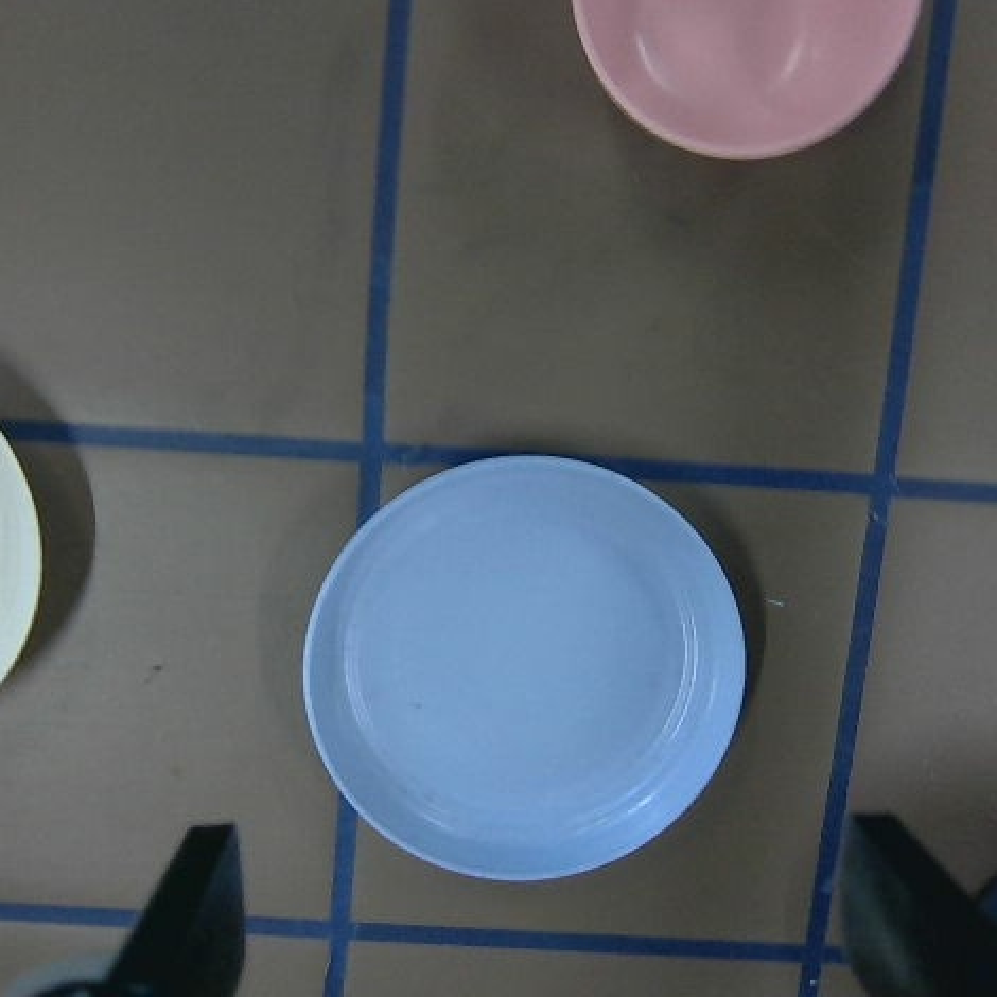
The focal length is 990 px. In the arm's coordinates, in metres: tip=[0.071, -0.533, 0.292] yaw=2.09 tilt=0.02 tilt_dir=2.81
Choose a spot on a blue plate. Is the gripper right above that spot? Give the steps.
Blue plate: at (527, 658)
Going straight down, the gripper lands at: (479, 551)
Offset right in the picture ≈ 0.023 m
Offset up in the picture ≈ -0.053 m
Picture right, in the arm's axes = (cos(yaw), sin(yaw)) = (cos(2.09), sin(2.09)) = (-0.496, 0.868)
Picture up, in the arm's axes = (-sin(yaw), cos(yaw)) = (-0.868, -0.496)
Move = offset right · picture right + offset up · picture up = 0.023 · (-0.496, 0.868) + (-0.053) · (-0.868, -0.496) = (0.035, 0.046) m
Target = tip + move = (0.071, -0.533) + (0.035, 0.046) = (0.106, -0.487) m
Distance to move = √(0.035² + 0.046²) = 0.058 m
Lined up (within 0.02 m)? 0.058 ≥ 0.02, so no
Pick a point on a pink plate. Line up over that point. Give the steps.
Pink plate: at (739, 68)
Going straight down, the gripper lands at: (479, 551)
Offset right in the picture ≈ 0.115 m
Offset up in the picture ≈ 0.209 m
Picture right, in the arm's axes = (cos(yaw), sin(yaw)) = (cos(2.09), sin(2.09)) = (-0.496, 0.868)
Picture up, in the arm's axes = (-sin(yaw), cos(yaw)) = (-0.868, -0.496)
Move = offset right · picture right + offset up · picture up = 0.115 · (-0.496, 0.868) + 0.209 · (-0.868, -0.496) = (-0.238, -0.004) m
Target = tip + move = (0.071, -0.533) + (-0.238, -0.004) = (-0.167, -0.537) m
Distance to move = √((-0.238)² + (-0.004)²) = 0.238 m
Lined up to begin with (within 0.02 m)? 0.238 ≥ 0.02, so no
